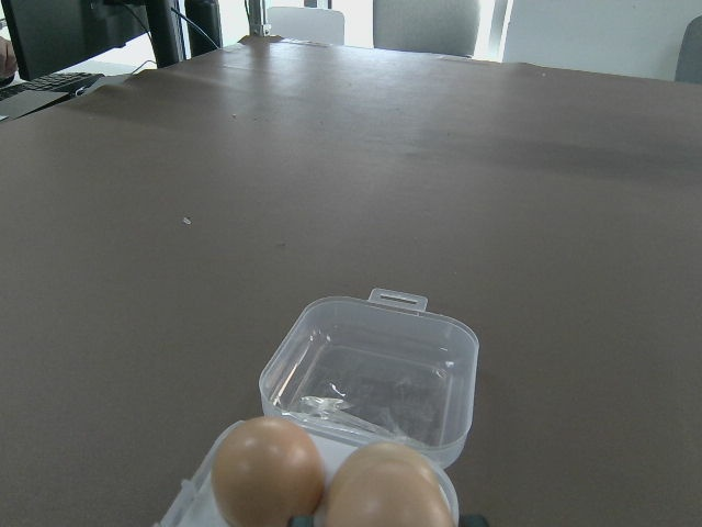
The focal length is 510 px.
1. From the camera, how far is the lid in inches?
11.6 inches
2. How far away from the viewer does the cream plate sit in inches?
No cream plate visible
3. What depth does the camera see the spot at <532, 198> at in inches?
19.5 inches
4. The spot at <443, 410> is less than 5.9 inches from camera, true? (yes/no)
No
